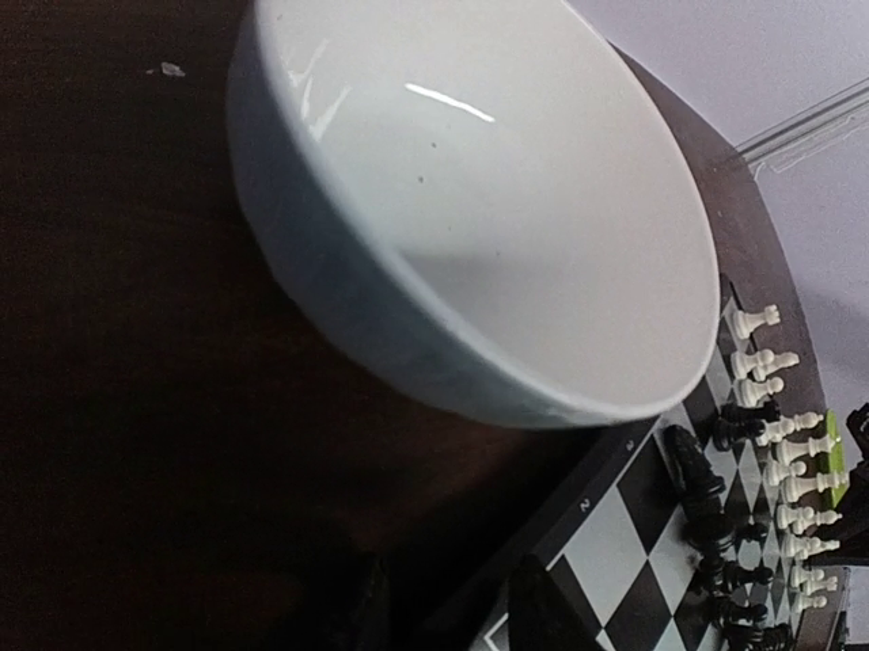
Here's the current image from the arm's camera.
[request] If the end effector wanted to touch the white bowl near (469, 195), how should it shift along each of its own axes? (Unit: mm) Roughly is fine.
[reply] right by 5 mm / up by 71 mm / forward by 74 mm
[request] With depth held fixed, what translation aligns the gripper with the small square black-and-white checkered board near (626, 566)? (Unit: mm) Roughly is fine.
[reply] right by 56 mm / down by 32 mm
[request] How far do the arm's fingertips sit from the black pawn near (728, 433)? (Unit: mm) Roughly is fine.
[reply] 174 mm
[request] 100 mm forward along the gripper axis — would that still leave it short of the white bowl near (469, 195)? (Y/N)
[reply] N
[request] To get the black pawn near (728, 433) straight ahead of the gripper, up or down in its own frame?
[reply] down
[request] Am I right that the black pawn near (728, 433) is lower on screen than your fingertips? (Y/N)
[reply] N
